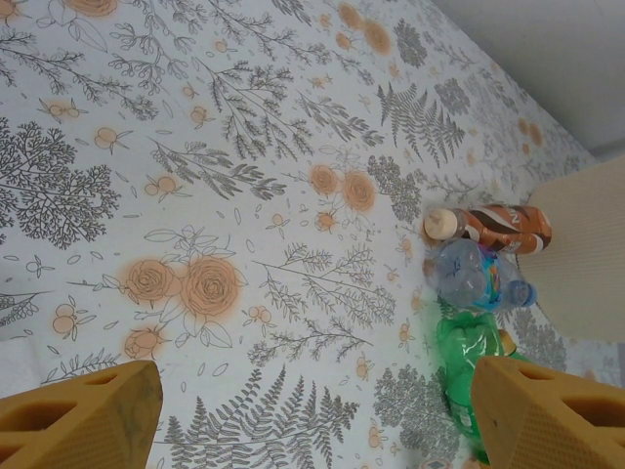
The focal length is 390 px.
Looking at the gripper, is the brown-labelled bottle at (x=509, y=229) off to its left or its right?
To center on the brown-labelled bottle at (x=509, y=229), the arm must translate right.
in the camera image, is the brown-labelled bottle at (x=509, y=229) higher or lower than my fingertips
In the camera image, the brown-labelled bottle at (x=509, y=229) appears higher than the fingertips.
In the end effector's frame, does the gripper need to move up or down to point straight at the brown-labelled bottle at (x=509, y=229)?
In gripper coordinates, the vertical direction toward the brown-labelled bottle at (x=509, y=229) is down.
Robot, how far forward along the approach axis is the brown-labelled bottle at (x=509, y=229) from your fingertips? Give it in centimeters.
The along-axis distance from the fingertips to the brown-labelled bottle at (x=509, y=229) works out to 31.2 cm.
